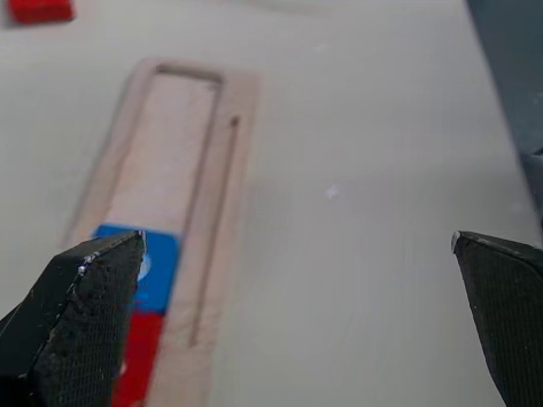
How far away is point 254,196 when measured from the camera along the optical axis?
185 millimetres

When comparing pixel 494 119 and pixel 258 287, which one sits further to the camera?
pixel 494 119

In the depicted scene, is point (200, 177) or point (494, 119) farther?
point (494, 119)

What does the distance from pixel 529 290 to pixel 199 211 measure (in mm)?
122

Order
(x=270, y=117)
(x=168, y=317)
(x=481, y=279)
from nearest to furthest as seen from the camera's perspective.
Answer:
(x=481, y=279) → (x=168, y=317) → (x=270, y=117)

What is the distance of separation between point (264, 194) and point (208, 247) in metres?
0.034

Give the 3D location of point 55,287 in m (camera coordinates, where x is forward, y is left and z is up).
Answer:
(0.067, 0.033, -0.013)

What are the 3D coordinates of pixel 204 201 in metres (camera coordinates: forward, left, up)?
(0.177, 0.026, 0.001)

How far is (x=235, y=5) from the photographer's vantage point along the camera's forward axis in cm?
24.4

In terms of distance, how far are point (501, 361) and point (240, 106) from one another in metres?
0.153

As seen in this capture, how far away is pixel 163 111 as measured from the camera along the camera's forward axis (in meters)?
0.197

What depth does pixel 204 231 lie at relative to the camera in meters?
0.170

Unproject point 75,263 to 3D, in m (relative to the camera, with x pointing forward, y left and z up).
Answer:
(0.072, 0.032, -0.010)

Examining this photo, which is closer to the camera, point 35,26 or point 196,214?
point 196,214

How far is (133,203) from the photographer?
17.0 cm

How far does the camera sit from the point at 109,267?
0.264 feet

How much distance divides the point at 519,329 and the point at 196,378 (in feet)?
0.328

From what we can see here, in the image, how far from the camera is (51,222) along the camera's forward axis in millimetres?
166

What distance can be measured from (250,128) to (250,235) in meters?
0.052

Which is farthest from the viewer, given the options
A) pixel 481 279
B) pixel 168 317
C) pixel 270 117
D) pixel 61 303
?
pixel 270 117

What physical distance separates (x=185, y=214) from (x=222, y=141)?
0.129ft

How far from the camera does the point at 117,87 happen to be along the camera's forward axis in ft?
0.667

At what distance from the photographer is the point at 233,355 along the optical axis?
0.151 meters
